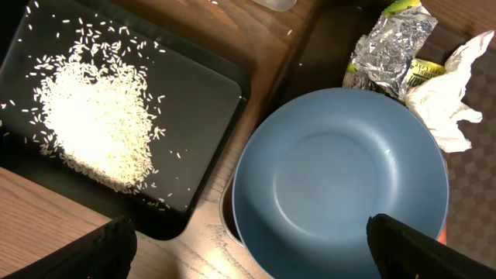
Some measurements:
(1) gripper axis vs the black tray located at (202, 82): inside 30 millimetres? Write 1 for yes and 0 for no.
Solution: 0
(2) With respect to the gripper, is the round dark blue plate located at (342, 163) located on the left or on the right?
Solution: right
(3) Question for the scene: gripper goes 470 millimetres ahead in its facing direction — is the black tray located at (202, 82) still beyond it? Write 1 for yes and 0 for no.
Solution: 0
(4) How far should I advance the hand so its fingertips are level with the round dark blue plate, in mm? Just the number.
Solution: 167
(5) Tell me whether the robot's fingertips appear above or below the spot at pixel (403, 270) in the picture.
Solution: above
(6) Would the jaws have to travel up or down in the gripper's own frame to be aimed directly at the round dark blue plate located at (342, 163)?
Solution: down
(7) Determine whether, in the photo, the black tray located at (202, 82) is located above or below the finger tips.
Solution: above
